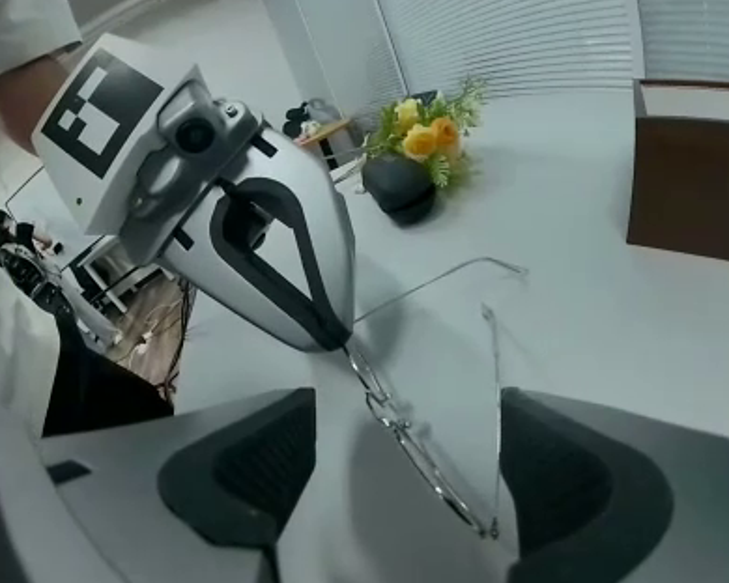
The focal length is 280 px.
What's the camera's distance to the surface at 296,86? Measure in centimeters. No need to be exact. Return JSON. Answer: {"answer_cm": 274}
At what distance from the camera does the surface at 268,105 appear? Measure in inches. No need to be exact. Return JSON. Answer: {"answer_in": 109}
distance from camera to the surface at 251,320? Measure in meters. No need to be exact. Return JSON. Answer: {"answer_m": 0.14}
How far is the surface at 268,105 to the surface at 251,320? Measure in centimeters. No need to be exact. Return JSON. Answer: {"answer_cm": 353}
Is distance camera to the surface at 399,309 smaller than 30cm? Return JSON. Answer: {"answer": true}
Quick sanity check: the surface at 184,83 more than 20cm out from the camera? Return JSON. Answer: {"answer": false}
